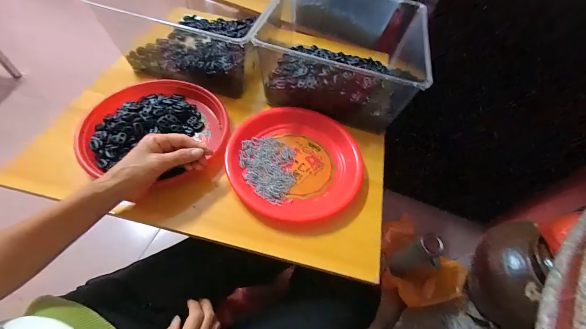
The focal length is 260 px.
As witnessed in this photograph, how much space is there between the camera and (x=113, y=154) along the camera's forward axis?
42.3 cm

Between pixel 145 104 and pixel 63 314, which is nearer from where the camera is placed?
pixel 63 314

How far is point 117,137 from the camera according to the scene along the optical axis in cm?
43.2

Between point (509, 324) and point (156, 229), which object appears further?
point (509, 324)

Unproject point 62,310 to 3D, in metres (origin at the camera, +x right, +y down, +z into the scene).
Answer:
(-0.292, 0.186, 0.336)

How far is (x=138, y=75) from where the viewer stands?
0.56 metres

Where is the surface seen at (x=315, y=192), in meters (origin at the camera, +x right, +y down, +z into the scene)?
(0.037, 0.047, 0.441)

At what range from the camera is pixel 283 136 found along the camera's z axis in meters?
0.50

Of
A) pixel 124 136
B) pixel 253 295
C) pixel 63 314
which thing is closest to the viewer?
pixel 63 314

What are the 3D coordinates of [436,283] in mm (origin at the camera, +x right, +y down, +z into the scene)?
(412, 342, 762)

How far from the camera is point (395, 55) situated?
63.9 centimetres

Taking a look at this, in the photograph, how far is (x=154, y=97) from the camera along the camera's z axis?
50.8 centimetres

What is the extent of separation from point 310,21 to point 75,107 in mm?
591

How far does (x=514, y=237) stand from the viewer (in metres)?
0.65

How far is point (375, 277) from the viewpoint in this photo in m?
0.38

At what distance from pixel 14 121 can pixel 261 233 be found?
1.90 meters

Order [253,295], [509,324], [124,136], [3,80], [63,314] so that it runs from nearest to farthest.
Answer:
[63,314] < [124,136] < [253,295] < [509,324] < [3,80]

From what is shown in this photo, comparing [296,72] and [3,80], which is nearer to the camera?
[296,72]

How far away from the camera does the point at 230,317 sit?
46.8cm

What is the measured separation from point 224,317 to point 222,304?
0.02m

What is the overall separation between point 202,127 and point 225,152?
8.4 centimetres

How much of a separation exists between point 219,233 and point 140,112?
26.1cm

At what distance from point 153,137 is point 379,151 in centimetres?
38.9
